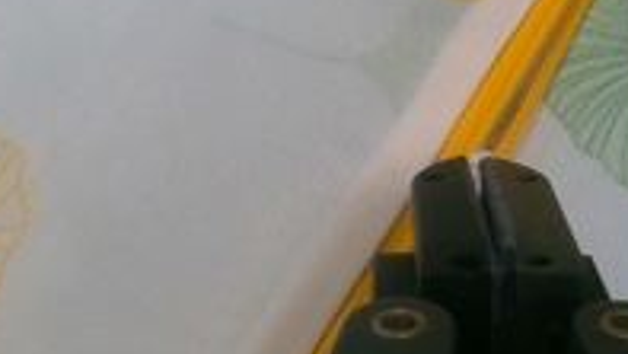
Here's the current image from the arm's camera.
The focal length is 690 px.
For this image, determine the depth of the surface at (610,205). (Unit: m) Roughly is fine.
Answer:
Its depth is about 0.12 meters.
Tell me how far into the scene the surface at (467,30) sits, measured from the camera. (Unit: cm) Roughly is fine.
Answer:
Around 14 centimeters.
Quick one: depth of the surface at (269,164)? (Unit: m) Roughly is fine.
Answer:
Its depth is about 0.13 meters.
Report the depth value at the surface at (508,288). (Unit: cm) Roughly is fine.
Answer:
It's about 8 centimeters away.
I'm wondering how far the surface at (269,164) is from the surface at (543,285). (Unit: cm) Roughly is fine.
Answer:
Around 7 centimeters.
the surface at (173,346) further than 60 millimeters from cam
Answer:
Yes
